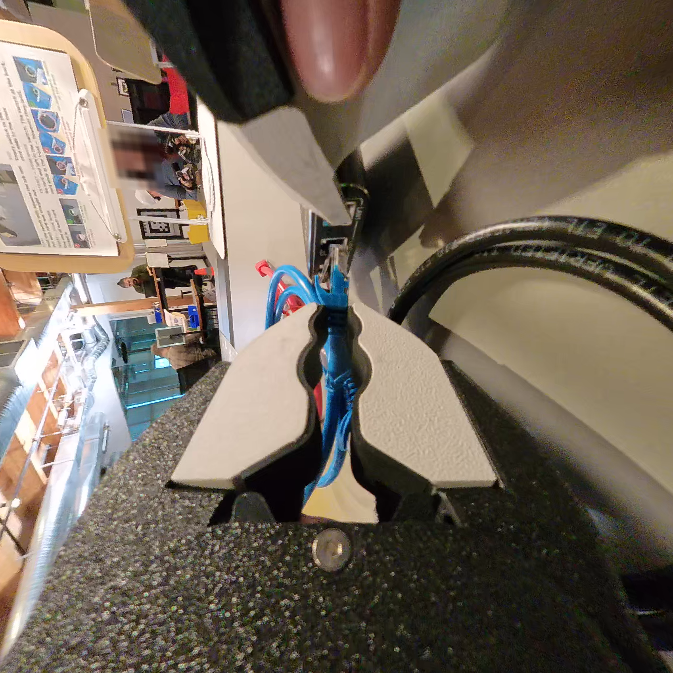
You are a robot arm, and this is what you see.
Tell me the distance from the viewpoint to the printed sheet @ (24,145).
A. 254 millimeters B. 464 millimeters
Answer:
B.
What's the camera depth reading for pixel (387,334)?
A. 106 millimeters B. 69 millimeters
Answer:
A.
Report the point-to-point distance between pixel (409,385) and the printed sheet @ (24,145).
A. 470 millimeters B. 1394 millimeters C. 970 millimeters D. 675 millimeters
Answer:
D.
Find the depth of pixel (351,121).
A. 73 millimeters B. 200 millimeters C. 121 millimeters
Answer:
A.
How far does pixel (245,165) lie from the point of view of this shot?
A. 546 millimeters B. 345 millimeters
Answer:
B.
